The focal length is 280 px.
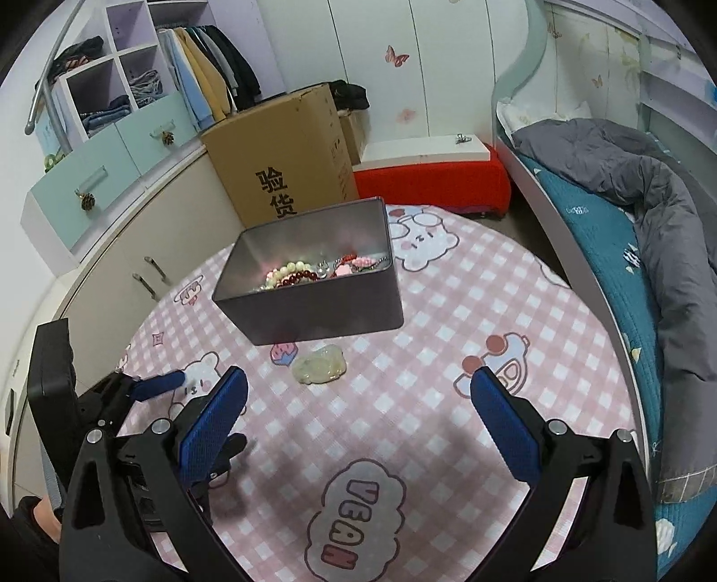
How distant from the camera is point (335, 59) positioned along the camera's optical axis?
1037 millimetres

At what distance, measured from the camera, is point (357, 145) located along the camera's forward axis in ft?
3.859

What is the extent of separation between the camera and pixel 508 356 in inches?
7.11

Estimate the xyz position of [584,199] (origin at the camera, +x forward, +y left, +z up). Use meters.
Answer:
(0.674, -0.776, 0.317)

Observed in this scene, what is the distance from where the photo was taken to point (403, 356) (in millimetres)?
203

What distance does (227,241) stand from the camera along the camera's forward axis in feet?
3.293

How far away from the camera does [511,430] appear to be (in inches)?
2.80

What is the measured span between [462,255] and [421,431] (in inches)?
6.52

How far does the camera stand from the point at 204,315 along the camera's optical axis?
0.285 metres

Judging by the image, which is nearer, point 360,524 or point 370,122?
point 360,524

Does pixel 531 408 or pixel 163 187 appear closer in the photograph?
pixel 531 408

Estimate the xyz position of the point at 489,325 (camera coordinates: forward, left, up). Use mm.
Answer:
(201, -104, -27)

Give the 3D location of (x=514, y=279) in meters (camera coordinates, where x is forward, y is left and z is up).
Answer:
(0.222, -0.142, 0.011)

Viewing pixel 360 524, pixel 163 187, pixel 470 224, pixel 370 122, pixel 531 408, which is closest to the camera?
pixel 531 408

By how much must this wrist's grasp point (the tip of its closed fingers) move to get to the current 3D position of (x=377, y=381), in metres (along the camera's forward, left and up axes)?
(0.066, -0.013, -0.029)

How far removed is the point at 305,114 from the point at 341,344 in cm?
77.9

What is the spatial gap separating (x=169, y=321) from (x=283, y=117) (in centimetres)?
71.7

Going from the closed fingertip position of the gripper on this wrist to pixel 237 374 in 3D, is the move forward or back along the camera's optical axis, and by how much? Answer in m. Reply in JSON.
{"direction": "back", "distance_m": 0.032}

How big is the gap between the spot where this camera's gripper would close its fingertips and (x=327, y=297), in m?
0.073

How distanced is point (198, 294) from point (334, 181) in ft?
2.351

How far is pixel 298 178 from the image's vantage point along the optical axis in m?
0.901

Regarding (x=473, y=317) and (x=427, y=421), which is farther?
(x=473, y=317)

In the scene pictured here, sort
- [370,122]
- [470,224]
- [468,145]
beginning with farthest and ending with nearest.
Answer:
[370,122]
[468,145]
[470,224]

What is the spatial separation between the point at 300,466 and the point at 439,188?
1287mm

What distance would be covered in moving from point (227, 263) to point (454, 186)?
1215mm

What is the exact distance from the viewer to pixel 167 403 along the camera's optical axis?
8.43 inches

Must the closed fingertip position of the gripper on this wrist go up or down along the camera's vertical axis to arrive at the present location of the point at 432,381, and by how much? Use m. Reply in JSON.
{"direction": "down", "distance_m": 0.027}
